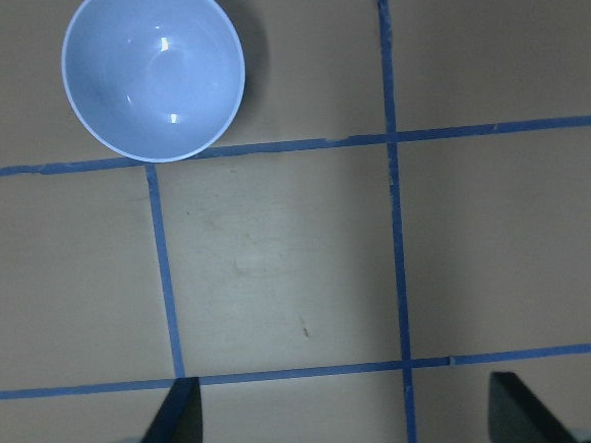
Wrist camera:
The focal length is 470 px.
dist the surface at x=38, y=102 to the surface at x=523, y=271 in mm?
Just about 513 mm.
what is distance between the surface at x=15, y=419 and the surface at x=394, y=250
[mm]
Somewhere around 447 mm.
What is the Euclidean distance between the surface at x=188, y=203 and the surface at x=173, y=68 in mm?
130 mm
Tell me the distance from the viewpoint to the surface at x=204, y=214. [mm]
The camera is 478 mm from the surface at x=204, y=214.
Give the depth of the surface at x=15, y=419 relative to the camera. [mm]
Maybe 519 mm.
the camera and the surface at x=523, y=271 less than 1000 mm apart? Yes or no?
Yes
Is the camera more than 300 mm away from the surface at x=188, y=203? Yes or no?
Yes
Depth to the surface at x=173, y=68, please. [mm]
Its depth is about 443 mm.
